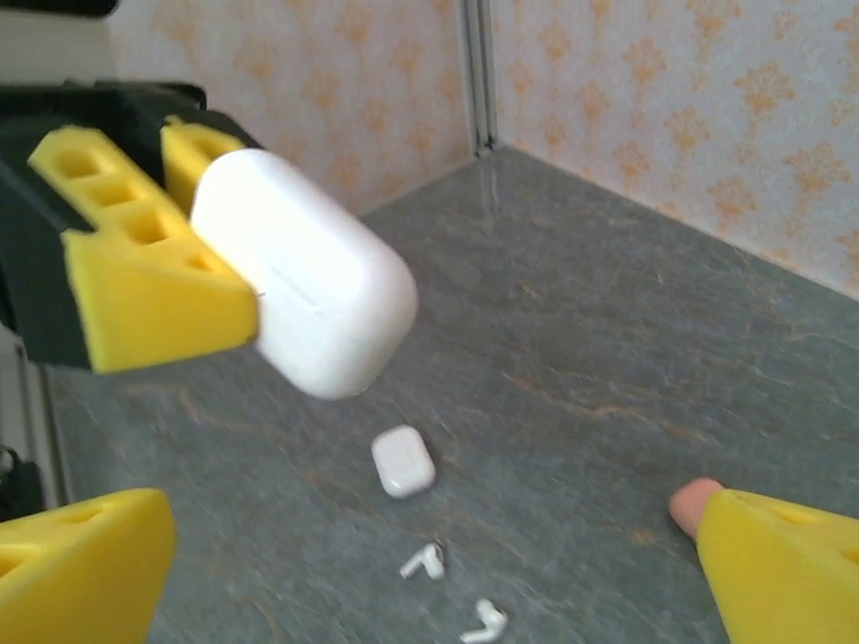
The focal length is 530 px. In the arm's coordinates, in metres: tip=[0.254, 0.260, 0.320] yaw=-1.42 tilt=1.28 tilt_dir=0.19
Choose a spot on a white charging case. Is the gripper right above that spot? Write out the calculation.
White charging case: at (336, 289)
Going straight down, the gripper lands: below the image
Offset right in the image: about -0.018 m
Offset up in the image: about 0.041 m
Image right, in the arm's axes = (cos(yaw), sin(yaw)) = (cos(-1.42), sin(-1.42)) = (0.150, -0.989)
Image up, in the arm's axes = (-sin(yaw), cos(yaw)) = (0.989, 0.150)
Move = offset right * image right + offset up * image up = -0.018 * (0.150, -0.989) + 0.041 * (0.989, 0.150) = (0.038, 0.024) m
Target = tip + move = (0.254, 0.260) + (0.038, 0.024) = (0.292, 0.284) m
Length of the move = sqrt(0.038^2 + 0.024^2) = 0.045 m
Lined up (within 0.02 m)? 0.045 >= 0.02, so no
